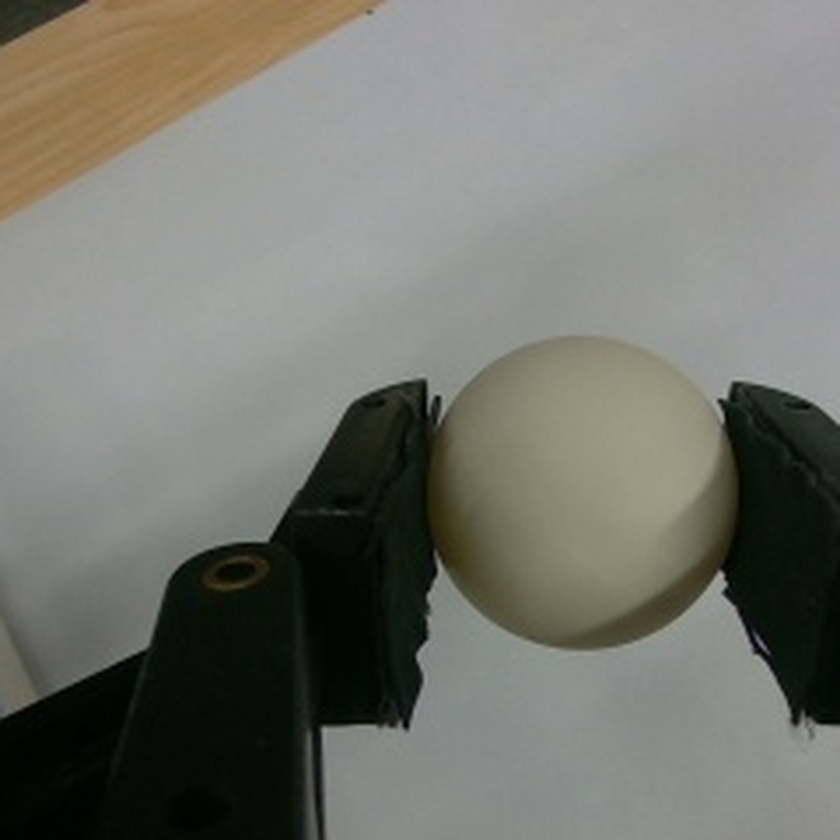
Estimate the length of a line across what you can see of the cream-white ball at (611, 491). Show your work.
Real span: about 3.8 cm
Edges: (428, 491), (736, 491)
Span in pixels = 736 - 428 = 308 px
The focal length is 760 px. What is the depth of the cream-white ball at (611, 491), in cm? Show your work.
Distance from the camera = focal length * real span / span in pixels = 760 * 3.8 / 308 = 9.4 cm
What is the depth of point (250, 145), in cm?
28.3
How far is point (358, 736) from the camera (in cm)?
22.1
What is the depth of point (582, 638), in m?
0.090
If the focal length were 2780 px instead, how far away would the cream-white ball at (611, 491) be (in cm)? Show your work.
Distance from the camera = focal length * real span / span in pixels = 2780 * 3.8 / 308 = 34.3 cm
